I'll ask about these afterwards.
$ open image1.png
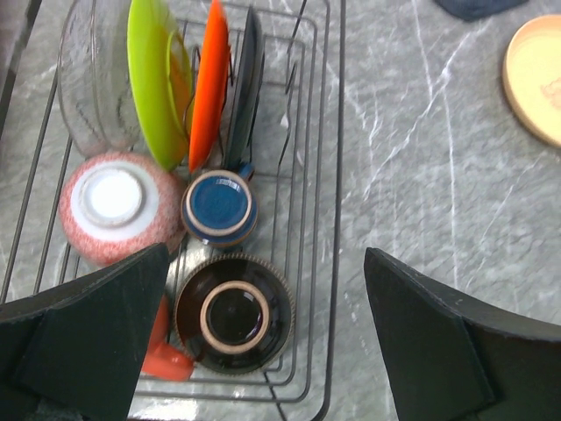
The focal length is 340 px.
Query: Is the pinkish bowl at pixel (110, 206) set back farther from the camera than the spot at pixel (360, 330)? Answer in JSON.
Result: {"value": false}
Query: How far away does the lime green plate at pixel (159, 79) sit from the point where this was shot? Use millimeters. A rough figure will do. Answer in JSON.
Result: {"value_mm": 256}
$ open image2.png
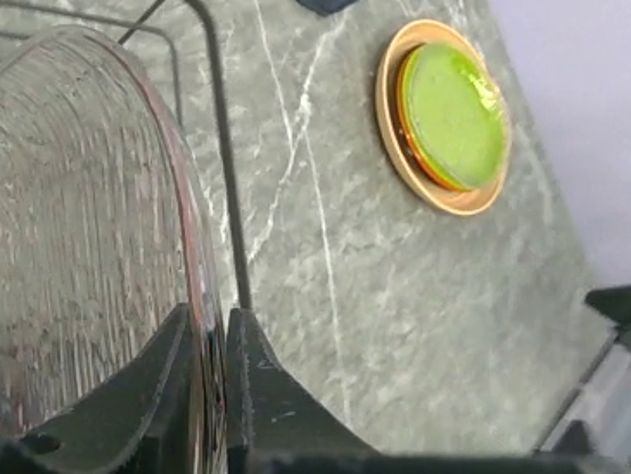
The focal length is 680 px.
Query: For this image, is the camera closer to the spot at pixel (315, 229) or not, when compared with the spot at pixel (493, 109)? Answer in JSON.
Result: {"value": true}
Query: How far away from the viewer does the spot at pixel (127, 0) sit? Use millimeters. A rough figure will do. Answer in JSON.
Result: {"value_mm": 483}
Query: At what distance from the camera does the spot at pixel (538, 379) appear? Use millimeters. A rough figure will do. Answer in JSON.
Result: {"value_mm": 779}
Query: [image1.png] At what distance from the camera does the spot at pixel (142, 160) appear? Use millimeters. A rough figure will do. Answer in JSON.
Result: {"value_mm": 300}
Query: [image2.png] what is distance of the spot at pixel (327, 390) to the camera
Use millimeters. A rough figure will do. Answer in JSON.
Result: {"value_mm": 558}
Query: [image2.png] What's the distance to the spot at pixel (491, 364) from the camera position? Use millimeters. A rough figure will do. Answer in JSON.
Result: {"value_mm": 721}
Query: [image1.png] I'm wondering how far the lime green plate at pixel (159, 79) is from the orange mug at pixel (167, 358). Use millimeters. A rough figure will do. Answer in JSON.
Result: {"value_mm": 208}
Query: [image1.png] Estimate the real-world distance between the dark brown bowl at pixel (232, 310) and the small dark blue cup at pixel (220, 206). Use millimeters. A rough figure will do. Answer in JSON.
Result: {"value_mm": 82}
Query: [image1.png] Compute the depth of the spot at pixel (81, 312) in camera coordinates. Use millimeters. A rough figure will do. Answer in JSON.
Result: {"value_mm": 86}
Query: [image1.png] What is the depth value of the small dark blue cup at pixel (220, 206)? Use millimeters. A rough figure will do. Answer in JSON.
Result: {"value_mm": 265}
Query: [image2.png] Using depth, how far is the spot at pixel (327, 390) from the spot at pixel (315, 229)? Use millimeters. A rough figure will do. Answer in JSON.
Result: {"value_mm": 134}
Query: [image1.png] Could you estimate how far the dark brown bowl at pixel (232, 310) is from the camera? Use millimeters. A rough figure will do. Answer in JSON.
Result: {"value_mm": 268}
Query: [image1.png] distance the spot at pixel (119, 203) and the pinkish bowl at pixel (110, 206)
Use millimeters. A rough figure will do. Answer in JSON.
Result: {"value_mm": 8}
